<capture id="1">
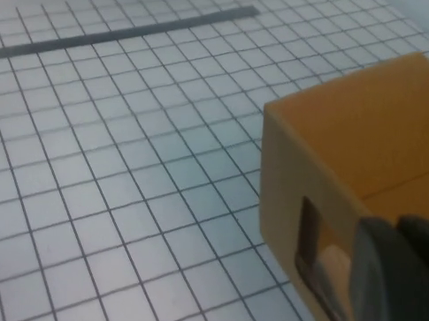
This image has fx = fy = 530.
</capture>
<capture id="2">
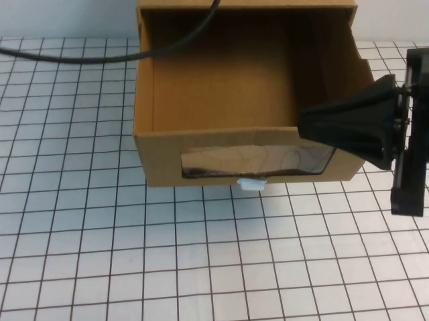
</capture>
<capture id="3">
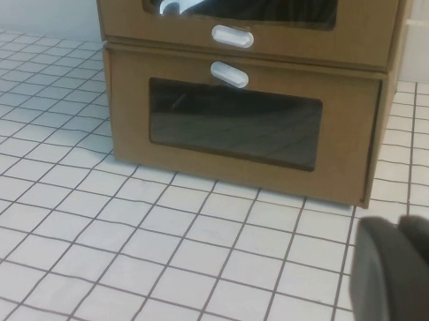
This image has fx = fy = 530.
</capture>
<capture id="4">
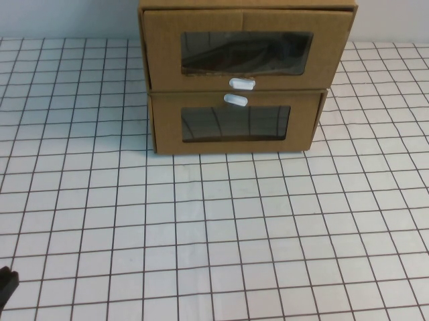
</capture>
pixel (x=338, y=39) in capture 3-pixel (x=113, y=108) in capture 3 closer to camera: pixel (x=338, y=39) in capture 3
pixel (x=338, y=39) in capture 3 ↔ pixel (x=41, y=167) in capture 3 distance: 36.2 cm
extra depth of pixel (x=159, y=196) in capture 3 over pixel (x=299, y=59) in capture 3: 7.6 cm
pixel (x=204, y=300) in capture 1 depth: 48.8 cm
